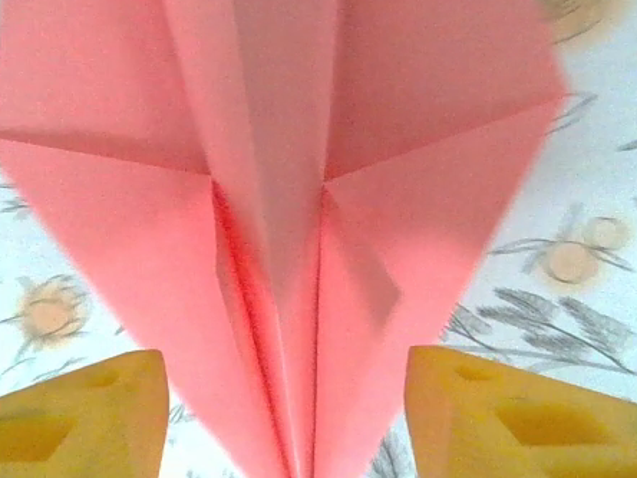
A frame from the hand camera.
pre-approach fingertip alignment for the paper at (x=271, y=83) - Left: 0.3 cm and up: 3.5 cm.
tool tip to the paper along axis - 4.9 cm.
